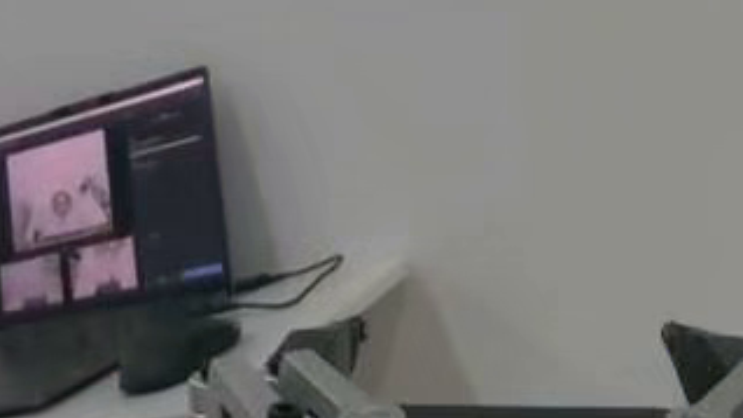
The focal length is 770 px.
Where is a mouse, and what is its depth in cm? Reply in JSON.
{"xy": [169, 349], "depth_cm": 58.3}
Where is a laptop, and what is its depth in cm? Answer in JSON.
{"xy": [96, 176], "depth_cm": 89.9}
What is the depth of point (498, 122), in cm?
78.2
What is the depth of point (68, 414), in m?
0.564
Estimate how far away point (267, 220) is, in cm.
87.7
